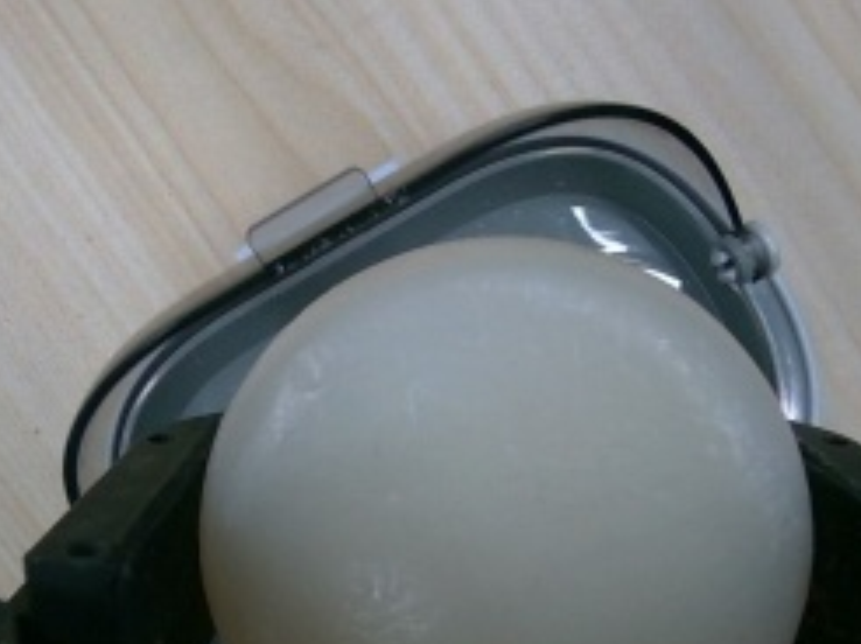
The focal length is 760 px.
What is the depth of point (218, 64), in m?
0.172
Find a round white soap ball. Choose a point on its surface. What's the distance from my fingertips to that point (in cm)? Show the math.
Where the fingertips would meet: pixel (479, 460), depth ~ 11.2 cm
Round white soap ball: pixel (509, 512), depth ~ 7.4 cm
Ahead = object depth - fingertip depth = 7.4 - 11.2 = -3.8 cm
Right of the fingertips ~ 0.0 cm
Down from the fingertips ~ 0.3 cm
Straight-line distance = sqrt(ahead**2 + right**2 + down**2) = sqrt((-3.8)**2 + 0.0**2 + 0.3**2) = 3.8 cm
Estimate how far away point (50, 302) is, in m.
0.177
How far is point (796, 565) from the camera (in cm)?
7.9
